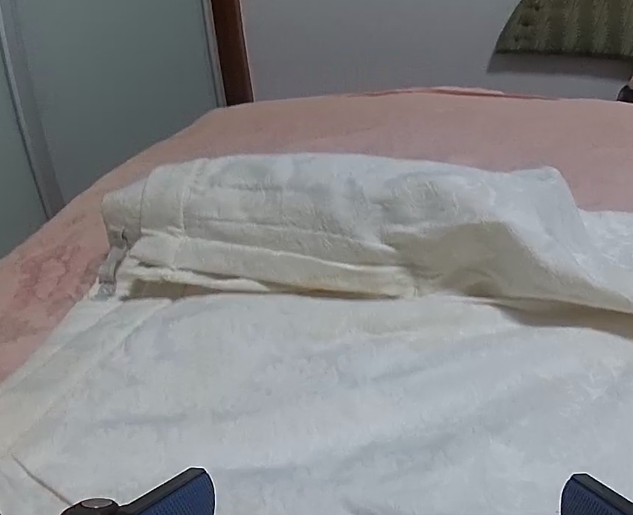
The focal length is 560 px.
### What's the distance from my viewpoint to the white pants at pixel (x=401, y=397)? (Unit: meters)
~0.220 meters

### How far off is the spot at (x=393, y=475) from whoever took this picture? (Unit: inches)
~7.2 inches

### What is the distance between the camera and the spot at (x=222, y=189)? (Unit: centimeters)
~32.9 centimeters

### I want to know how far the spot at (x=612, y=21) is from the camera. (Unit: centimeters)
~126.5 centimeters

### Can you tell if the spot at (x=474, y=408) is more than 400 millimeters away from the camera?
no

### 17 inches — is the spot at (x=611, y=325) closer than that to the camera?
yes

